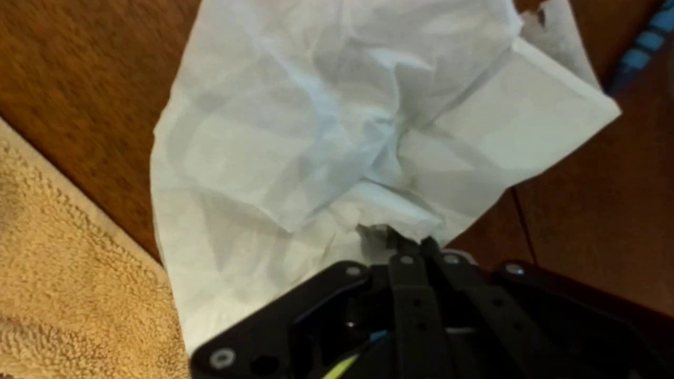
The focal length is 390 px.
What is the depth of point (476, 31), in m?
0.12
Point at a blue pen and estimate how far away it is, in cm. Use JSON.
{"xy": [640, 50], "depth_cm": 13.9}
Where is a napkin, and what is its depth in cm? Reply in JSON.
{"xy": [326, 132], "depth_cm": 13.1}
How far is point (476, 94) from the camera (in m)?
0.13
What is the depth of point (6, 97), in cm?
13.3
